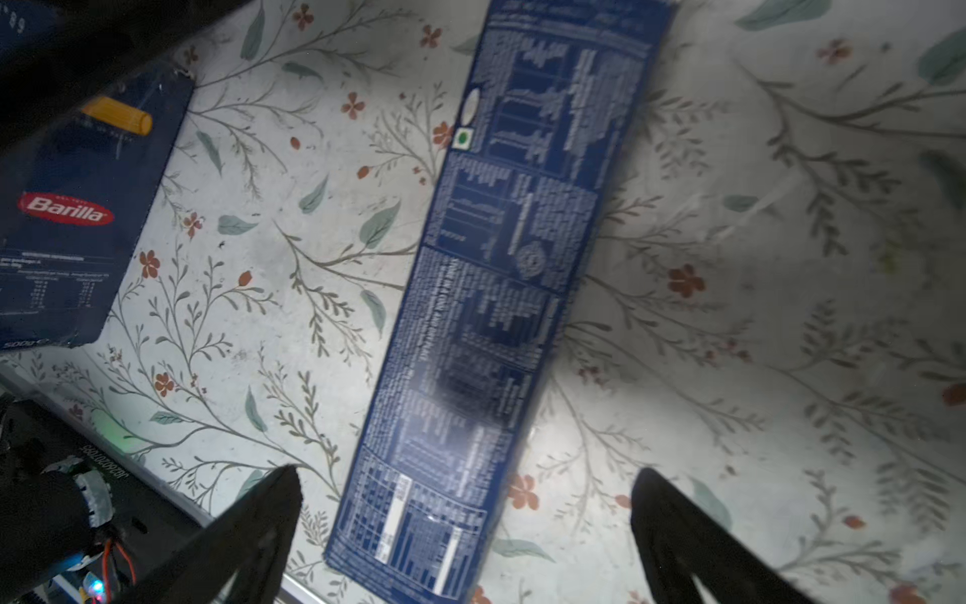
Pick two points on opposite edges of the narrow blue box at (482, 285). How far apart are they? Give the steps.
True size ≈ 6.8 cm
Edges: (414, 261), (564, 314)
Apparent size = sqrt((564 - 414)^2 + (314 - 261)^2) = 159 px
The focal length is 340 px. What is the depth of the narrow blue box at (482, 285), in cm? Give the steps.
Distance from the camera = focal length * true size / apparent size = 340 * 6.8 / 159 = 14.5 cm
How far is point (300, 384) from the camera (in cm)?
20.4
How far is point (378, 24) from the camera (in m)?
0.189
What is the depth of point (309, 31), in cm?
20.0
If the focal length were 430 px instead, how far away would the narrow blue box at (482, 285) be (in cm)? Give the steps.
Distance from the camera = focal length * true size / apparent size = 430 * 6.8 / 159 = 18.4 cm
